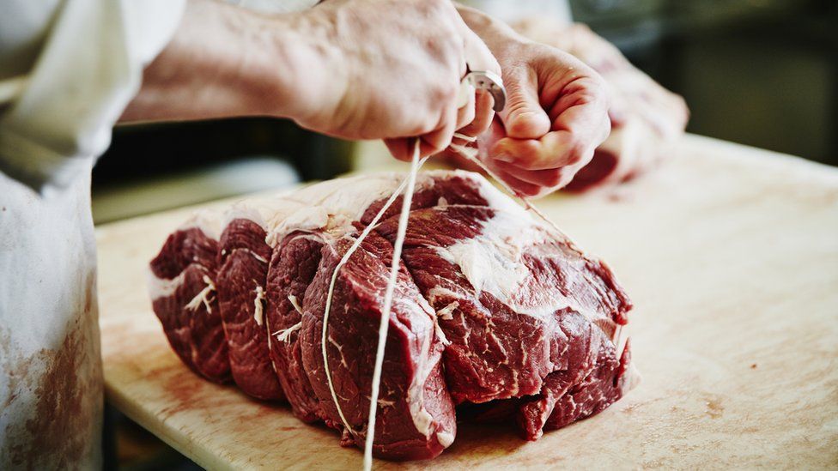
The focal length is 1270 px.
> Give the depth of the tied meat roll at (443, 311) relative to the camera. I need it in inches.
28.6 inches
